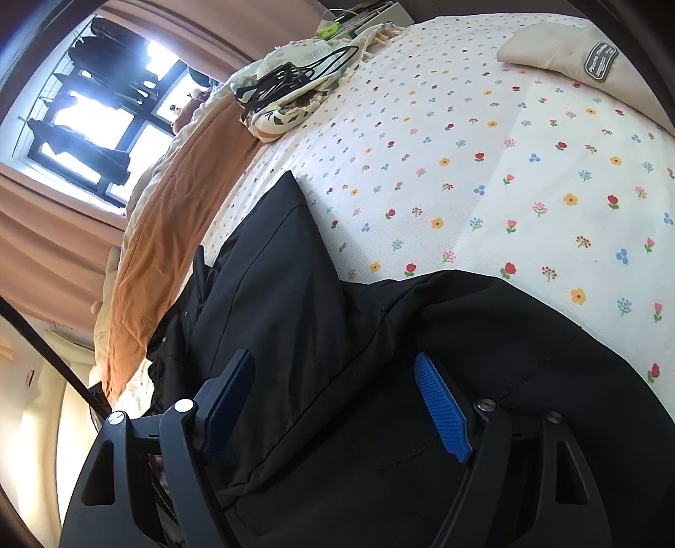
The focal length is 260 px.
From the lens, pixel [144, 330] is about 52.1 cm away.
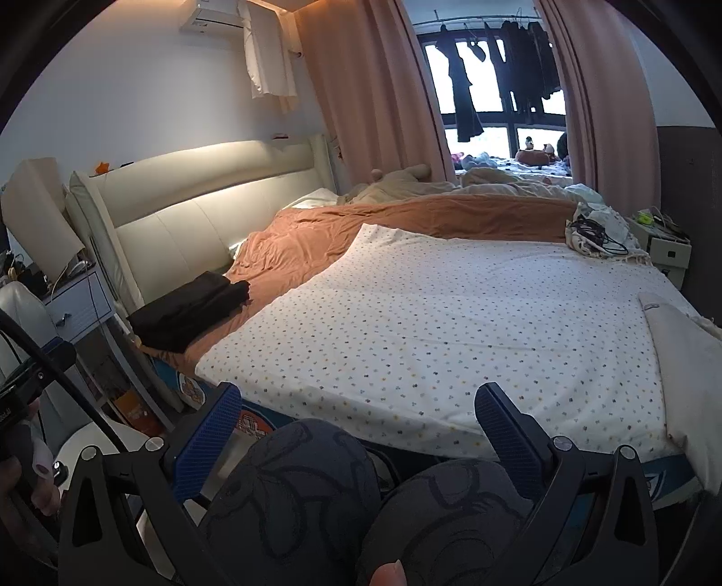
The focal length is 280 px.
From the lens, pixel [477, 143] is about 206.9 cm away.
